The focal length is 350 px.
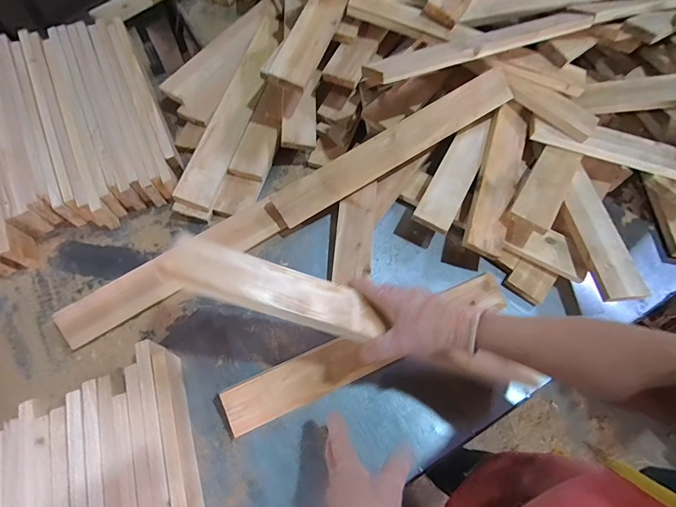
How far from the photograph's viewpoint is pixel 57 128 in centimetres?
70.7

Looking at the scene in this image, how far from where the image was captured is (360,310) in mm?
454

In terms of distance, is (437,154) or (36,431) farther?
(437,154)

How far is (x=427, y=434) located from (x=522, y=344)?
0.25 metres

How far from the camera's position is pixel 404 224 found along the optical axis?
2.355ft

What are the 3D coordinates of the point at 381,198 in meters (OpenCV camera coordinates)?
(0.086, -0.108, 0.686)

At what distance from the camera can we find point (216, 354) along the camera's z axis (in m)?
0.58

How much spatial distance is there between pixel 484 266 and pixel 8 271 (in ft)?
2.93

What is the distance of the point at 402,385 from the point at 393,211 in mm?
338

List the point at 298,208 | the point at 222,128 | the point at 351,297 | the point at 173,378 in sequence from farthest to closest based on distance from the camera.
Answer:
the point at 222,128 > the point at 298,208 > the point at 173,378 > the point at 351,297

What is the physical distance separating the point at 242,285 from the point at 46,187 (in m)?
0.51

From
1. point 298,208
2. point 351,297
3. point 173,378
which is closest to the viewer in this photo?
point 351,297

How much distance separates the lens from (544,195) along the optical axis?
63.8 centimetres

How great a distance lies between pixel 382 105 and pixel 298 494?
26.90 inches

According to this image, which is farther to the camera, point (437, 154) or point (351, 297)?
point (437, 154)

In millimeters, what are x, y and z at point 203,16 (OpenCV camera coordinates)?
(-379, -664, 977)

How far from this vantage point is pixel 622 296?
0.58m

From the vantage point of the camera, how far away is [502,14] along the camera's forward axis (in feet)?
2.69

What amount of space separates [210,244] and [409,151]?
1.400ft

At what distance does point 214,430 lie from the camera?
534mm

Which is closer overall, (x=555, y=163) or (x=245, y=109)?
(x=555, y=163)

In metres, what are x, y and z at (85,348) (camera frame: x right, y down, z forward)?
(-0.419, 0.158, 0.578)

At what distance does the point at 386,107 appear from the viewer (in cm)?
68.4
